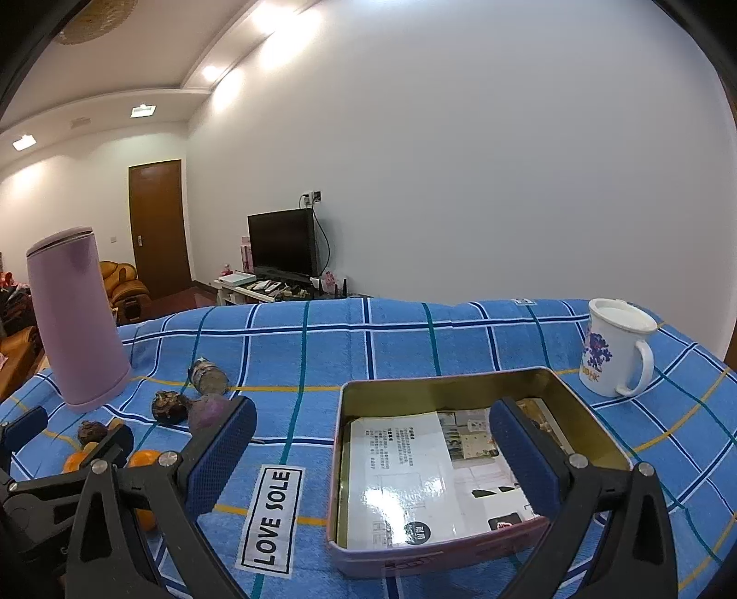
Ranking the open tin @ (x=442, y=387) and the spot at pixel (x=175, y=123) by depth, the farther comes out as the spot at pixel (x=175, y=123).
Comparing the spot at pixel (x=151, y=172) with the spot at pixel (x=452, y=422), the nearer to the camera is the spot at pixel (x=452, y=422).
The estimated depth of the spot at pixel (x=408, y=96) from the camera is 115 centimetres.
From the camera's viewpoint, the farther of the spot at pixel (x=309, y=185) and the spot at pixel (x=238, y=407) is the spot at pixel (x=309, y=185).
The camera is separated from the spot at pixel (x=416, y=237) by 140 centimetres.
